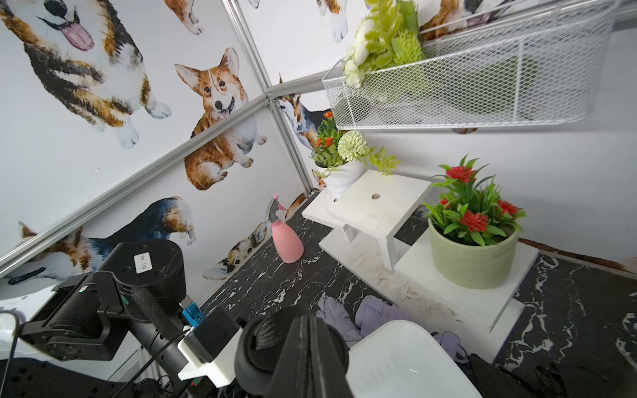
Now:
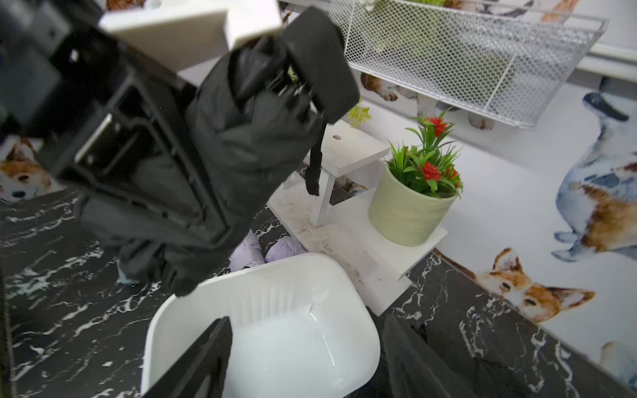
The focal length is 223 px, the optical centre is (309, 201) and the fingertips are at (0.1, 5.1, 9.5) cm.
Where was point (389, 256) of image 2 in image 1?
[474, 301]
